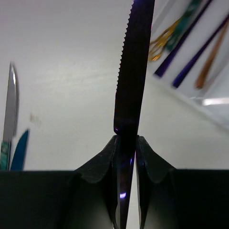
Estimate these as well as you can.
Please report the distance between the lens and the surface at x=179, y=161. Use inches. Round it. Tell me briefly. That's 10 inches.
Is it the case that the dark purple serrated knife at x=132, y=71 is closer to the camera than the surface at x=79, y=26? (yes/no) Yes.
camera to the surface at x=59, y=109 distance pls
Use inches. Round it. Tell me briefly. The camera is 11 inches from the surface at x=59, y=109.
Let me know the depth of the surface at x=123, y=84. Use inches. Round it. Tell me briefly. About 5 inches from the camera.
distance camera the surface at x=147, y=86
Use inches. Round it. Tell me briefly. Somewhere near 10 inches.
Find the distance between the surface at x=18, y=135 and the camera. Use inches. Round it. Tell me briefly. About 12 inches from the camera.
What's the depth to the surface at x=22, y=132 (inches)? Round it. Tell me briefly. Somewhere near 12 inches.
